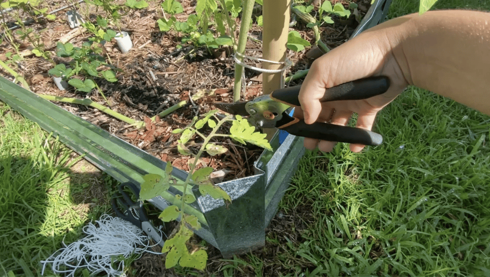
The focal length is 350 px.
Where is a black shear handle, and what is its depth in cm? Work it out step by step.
Pixel: (339, 91)
Edge pixels: (271, 97), (389, 85)
Apparent span = √((389 - 271)² + (97 - 85)²) = 119 px
Real span ≈ 13.9 cm
Distance from the camera = focal length · real span / apparent span = 350 · 13.9 / 119 = 40.9 cm
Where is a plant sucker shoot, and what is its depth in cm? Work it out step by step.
Pixel: (198, 180)
Edge pixels: (166, 267), (228, 116)
Apparent span = √((228 - 166)² + (267 - 116)²) = 163 px
Real span ≈ 18.0 cm
Distance from the camera = focal length · real span / apparent span = 350 · 18.0 / 163 = 38.7 cm
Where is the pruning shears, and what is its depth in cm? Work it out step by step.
Pixel: (317, 130)
Edge pixels: (219, 108), (386, 89)
Apparent span = √((386 - 219)² + (108 - 89)²) = 168 px
Real span ≈ 21.8 cm
Distance from the camera = focal length · real span / apparent span = 350 · 21.8 / 168 = 45.4 cm
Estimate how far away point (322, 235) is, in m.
0.52
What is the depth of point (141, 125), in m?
0.61
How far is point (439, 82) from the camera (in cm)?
43.7
